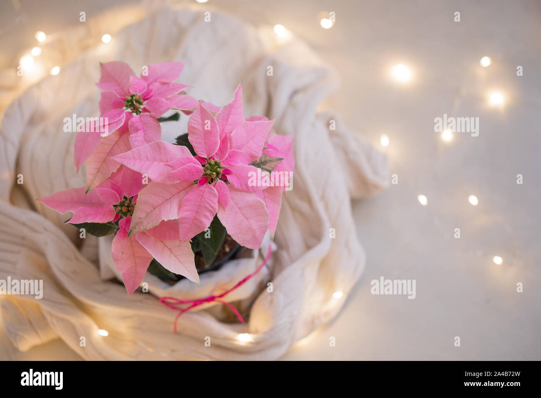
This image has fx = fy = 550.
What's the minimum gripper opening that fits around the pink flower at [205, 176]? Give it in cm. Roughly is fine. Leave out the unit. 13
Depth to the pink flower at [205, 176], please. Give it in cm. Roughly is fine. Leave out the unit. 41
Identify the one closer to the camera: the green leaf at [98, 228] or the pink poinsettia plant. pink poinsettia plant
